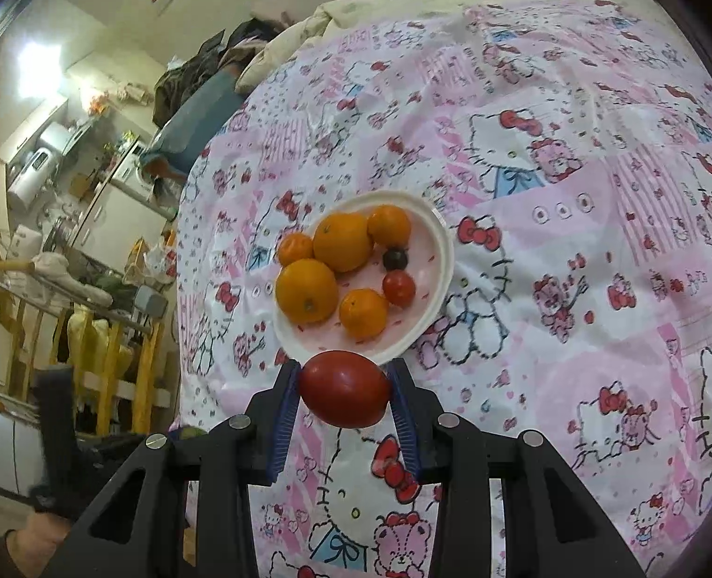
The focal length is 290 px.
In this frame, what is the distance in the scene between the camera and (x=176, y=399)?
1270 millimetres

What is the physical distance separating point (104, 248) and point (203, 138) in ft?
6.840

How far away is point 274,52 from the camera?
0.630 meters

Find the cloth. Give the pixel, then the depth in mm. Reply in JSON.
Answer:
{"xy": [566, 217], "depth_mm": 188}

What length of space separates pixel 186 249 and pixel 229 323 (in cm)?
22.8

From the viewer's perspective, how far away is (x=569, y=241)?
0.182 m

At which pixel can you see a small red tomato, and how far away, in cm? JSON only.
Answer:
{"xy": [398, 288], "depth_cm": 24.1}

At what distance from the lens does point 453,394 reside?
19.4cm

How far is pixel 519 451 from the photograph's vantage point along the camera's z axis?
6.1cm

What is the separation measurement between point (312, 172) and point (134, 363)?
187.1cm

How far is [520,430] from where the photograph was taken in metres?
0.155

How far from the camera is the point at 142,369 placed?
1.198m

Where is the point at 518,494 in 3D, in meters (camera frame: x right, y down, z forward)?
(0.042, 0.051, 0.050)

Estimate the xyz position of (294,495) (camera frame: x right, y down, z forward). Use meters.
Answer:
(-0.057, 0.197, 0.219)

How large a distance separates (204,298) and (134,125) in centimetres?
290.5

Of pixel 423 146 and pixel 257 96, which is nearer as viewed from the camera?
pixel 423 146

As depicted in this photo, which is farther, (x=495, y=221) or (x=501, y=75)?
(x=501, y=75)

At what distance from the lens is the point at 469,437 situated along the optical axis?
66mm

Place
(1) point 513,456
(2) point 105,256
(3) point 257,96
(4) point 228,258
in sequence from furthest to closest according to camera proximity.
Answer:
(2) point 105,256
(3) point 257,96
(4) point 228,258
(1) point 513,456

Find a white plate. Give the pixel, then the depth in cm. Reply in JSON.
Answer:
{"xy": [441, 245], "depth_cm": 23.9}

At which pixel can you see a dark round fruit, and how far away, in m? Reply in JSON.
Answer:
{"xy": [395, 259], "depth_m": 0.270}
